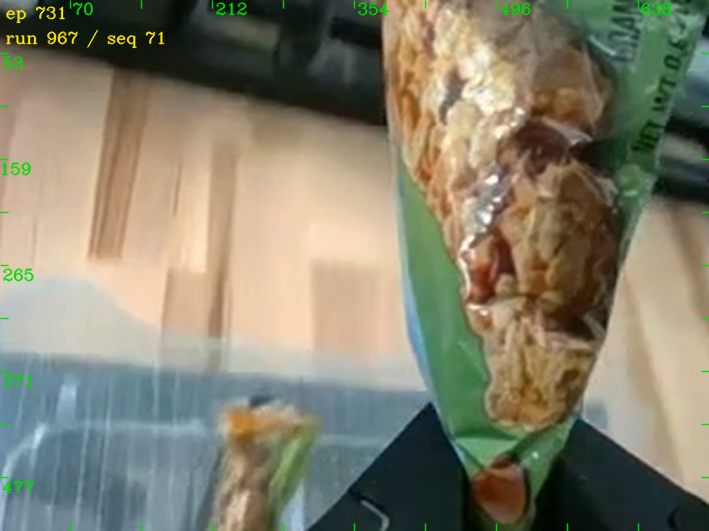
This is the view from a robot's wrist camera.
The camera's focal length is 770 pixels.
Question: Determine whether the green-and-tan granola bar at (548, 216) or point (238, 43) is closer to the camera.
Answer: The green-and-tan granola bar at (548, 216)

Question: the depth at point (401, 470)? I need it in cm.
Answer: About 7.9 centimetres

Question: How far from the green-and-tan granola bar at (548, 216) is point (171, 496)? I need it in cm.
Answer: About 21.6 centimetres

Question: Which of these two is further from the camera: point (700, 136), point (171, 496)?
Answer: Point (700, 136)

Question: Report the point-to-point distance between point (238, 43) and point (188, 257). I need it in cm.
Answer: About 10.9 centimetres

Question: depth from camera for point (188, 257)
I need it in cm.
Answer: About 30.8 centimetres

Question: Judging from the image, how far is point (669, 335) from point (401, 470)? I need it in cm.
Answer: About 34.8 centimetres

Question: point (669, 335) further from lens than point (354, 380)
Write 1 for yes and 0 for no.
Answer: 1

